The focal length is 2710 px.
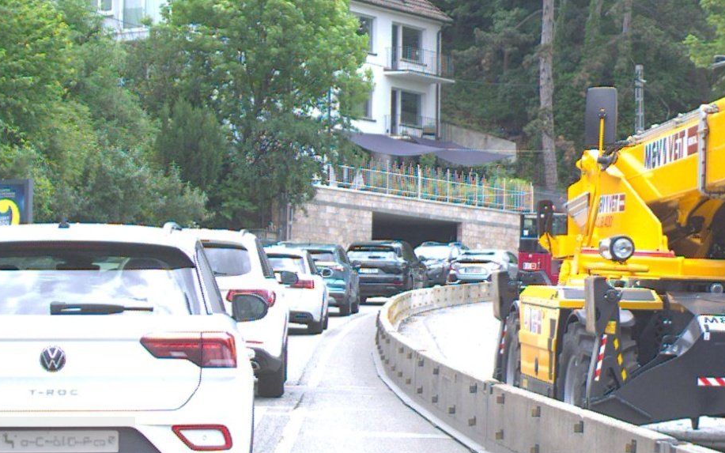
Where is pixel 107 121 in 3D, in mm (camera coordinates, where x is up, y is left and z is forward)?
(3017, 7332, 78088)

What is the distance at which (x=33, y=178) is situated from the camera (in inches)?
2561

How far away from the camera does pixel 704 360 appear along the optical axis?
720 inches

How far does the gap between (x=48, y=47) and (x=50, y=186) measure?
7281 mm

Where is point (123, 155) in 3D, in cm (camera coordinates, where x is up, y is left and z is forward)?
(198, 665, 7558)

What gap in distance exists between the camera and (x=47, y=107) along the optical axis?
67.0 metres

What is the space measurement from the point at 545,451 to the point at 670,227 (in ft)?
10.3

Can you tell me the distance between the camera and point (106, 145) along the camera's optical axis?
7575 centimetres

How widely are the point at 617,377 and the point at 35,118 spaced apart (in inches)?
1981

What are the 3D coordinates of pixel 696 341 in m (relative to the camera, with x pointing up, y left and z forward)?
(-0.77, -2.25, 18.31)

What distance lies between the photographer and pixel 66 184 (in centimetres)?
6462

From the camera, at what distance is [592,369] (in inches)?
758

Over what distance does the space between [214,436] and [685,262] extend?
8580 mm

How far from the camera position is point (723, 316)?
1847 centimetres

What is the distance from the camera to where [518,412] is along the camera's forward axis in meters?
19.3

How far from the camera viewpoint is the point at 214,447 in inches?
447

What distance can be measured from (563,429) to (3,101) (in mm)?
50446
